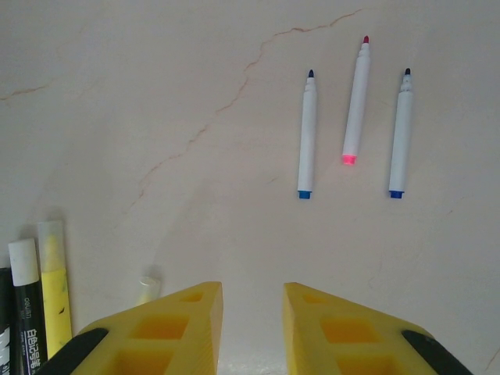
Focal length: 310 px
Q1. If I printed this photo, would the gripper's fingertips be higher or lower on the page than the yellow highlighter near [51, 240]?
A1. Lower.

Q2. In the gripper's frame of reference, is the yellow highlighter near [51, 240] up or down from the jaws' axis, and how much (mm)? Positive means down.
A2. 59

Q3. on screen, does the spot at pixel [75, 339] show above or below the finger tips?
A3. Below.

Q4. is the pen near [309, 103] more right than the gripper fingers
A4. Yes.

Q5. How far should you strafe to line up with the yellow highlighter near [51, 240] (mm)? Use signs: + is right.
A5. -144

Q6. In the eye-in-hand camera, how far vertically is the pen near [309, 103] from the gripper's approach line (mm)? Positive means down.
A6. -29

